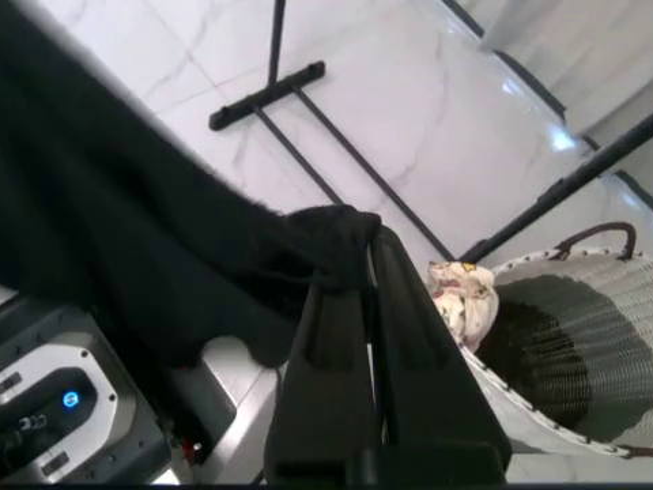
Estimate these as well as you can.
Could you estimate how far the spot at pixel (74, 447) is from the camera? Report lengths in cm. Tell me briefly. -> In this image, the depth of the spot at pixel (74, 447) is roughly 46.5 cm.
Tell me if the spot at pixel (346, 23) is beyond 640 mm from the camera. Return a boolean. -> true
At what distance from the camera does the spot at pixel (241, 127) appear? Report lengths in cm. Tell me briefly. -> From the viewpoint of this photo, the spot at pixel (241, 127) is 122.9 cm away.
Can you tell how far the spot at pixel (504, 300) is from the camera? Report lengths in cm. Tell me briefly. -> The depth of the spot at pixel (504, 300) is 97.6 cm.
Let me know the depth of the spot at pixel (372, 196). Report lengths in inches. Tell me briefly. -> The z-distance from the camera to the spot at pixel (372, 196) is 48.4 in.
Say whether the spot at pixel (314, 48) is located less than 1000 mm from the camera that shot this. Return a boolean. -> false
